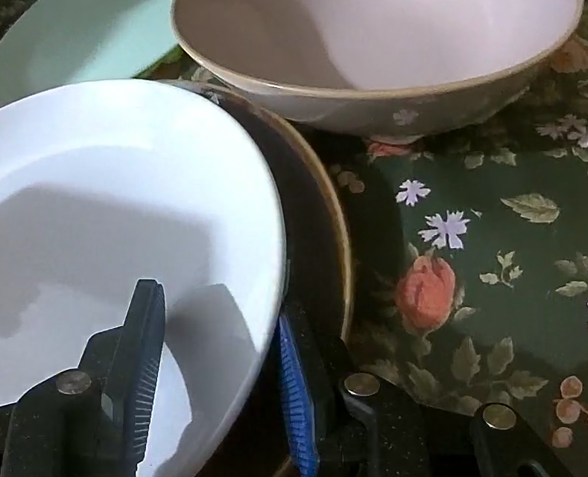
Of the pink bowl at column 381, row 20 and pixel column 33, row 330, nearest the camera position is pixel column 33, row 330.
From the viewpoint of this photo, the dark brown plate at column 317, row 228 is thirteen centimetres away.
The depth of pixel column 557, row 368 is eleven centimetres.
The depth of pixel column 135, row 333 is nine centimetres.
Pixel column 409, row 61 is at a depth of nineteen centimetres.
Pixel column 549, row 94 is at a depth of seventeen centimetres.
In camera coordinates, pixel column 367, row 439 has a depth of seven centimetres.
From the viewpoint of this photo, pixel column 195, row 381 is eleven centimetres away.
